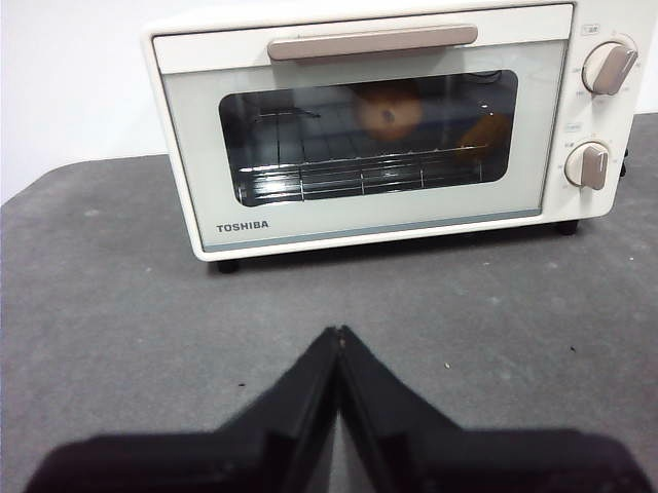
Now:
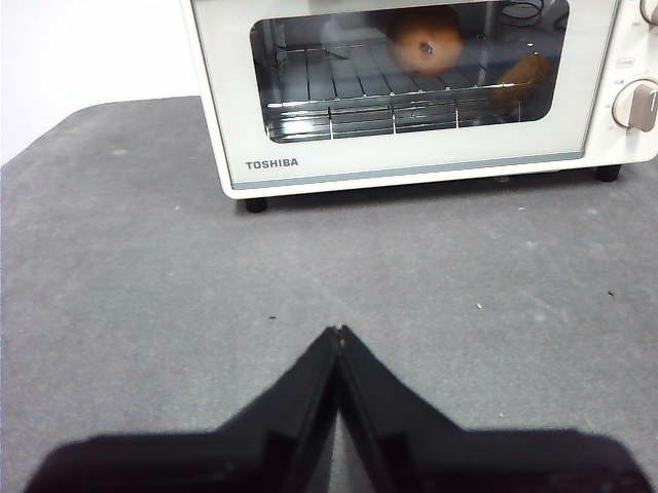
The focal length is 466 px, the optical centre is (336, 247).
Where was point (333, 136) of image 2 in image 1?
[303, 196]
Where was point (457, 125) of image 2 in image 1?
[422, 184]
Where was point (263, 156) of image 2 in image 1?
[234, 219]
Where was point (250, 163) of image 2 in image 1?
[221, 226]
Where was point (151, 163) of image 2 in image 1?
[124, 224]
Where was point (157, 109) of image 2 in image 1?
[132, 168]
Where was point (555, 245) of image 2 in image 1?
[519, 301]
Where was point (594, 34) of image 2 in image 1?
[542, 103]
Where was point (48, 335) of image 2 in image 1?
[11, 410]
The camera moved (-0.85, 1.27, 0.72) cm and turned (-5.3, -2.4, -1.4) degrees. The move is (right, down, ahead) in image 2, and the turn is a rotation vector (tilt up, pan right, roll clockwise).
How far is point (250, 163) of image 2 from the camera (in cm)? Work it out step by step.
Match in image 1: (221, 226)
Lens distortion: small
Corrected for the turn = (221, 226) rotated by (5.3, 2.4, 1.4) degrees = (242, 180)
Shift in y = 180 - 163 = 17 px
Pixels from centre = 180 - 247 = -67 px
Depth = (focal length × move down - pixels from centre × move ahead) / shift = (466 × 1.27 - (-67) × 0.72) / 17 = (591.82 - (-48.24)) / 17 = 640.06 / 17 = 37.7 cm
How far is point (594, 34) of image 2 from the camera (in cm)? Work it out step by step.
Match in image 1: (542, 103)
Lens distortion: small
Corrected for the turn = (542, 103) rotated by (5.3, 2.4, 1.4) degrees = (578, 56)
Shift in y = 56 - 34 = 22 px
Pixels from centre = 56 - 247 = -191 px
Depth = (focal length × move down - pixels from centre × move ahead) / shift = (466 × 1.27 - (-191) × 0.72) / 22 = (591.82 - (-137.52)) / 22 = 729.34 / 22 = 33.2 cm
